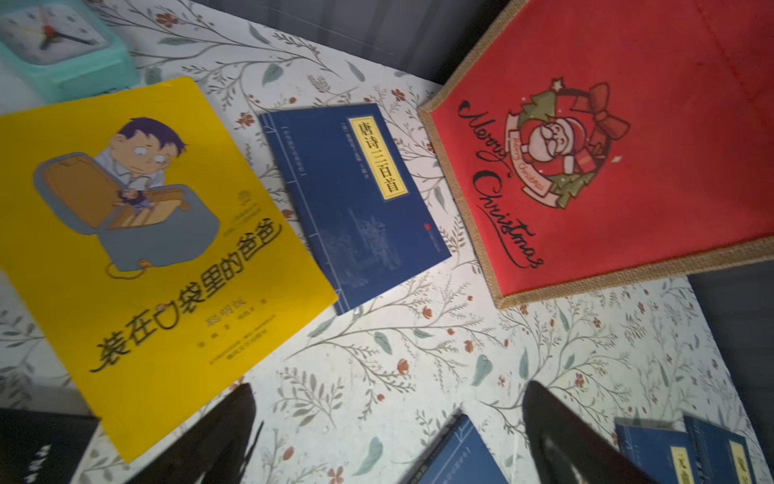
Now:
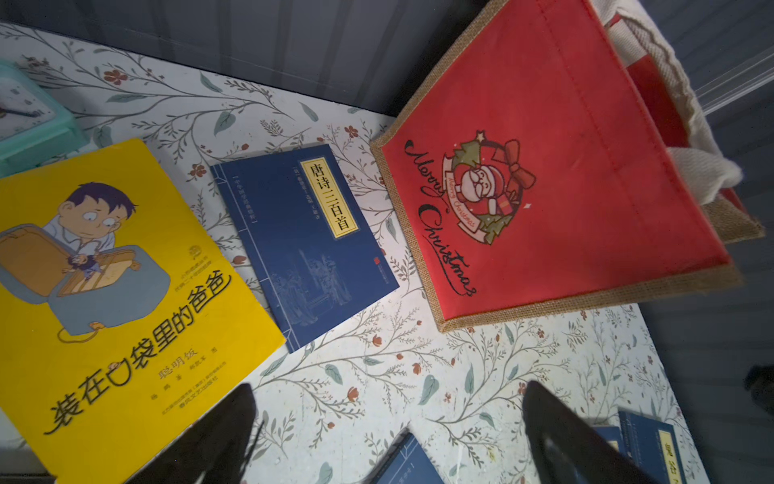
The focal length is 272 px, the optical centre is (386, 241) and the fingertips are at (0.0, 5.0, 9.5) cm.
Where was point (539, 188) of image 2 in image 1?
[634, 136]
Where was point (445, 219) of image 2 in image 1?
[506, 184]
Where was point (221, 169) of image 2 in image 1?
[269, 118]
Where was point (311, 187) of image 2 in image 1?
[360, 145]
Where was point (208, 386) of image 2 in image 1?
[257, 339]
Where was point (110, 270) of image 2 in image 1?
[159, 207]
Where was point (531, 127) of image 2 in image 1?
[627, 64]
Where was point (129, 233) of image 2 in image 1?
[179, 172]
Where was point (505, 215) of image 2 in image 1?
[586, 173]
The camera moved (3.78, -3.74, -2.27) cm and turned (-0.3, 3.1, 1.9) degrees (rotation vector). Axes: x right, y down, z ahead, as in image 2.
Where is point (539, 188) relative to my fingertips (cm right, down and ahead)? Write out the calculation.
Same point in image 1: (634, 136)
Lens distortion: small
Corrected for the turn = (634, 136) rotated by (0.3, -3.1, -1.9) degrees = (605, 132)
Disparity in x = 605 - 539 = 66 px
Pixels from centre = 605 - 386 = 219 px
Depth = (focal length · move right - pixels from centre · move ahead) / disparity = (272 · 3.78 - 219 · (-2.27)) / 66 = (1028.16 - (-497.13)) / 66 = 1525.29 / 66 = 23.1 cm
Right of the camera ≈ 13.0 cm
Down from the camera ≈ -4.3 cm
From the fingertips = (right, down, depth) - fingertips = (13.0, -4.3, 23.1) - (0.0, 5.0, 9.5) = (13.0, -9.3, 13.6) cm
Between the fingers? no
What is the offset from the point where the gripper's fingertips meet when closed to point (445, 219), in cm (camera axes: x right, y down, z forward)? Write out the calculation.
Same point in image 1: (506, 184)
Lens distortion: small
Corrected for the turn = (506, 184) rotated by (0.3, -3.1, -1.9) degrees = (487, 180)
Disparity in x = 487 - 445 = 42 px
Pixels from centre = 487 - 386 = 101 px
Depth = (focal length · move right - pixels from centre · move ahead) / disparity = (272 · 3.78 - 101 · (-2.27)) / 42 = (1028.16 - (-229.27)) / 42 = 1257.43 / 42 = 29.9 cm
Right of the camera ≈ 6.6 cm
Down from the camera ≈ -2.3 cm
From the fingertips = (right, down, depth) - fingertips = (6.6, -2.3, 29.9) - (0.0, 5.0, 9.5) = (6.6, -7.3, 20.4) cm
Between the fingers? no
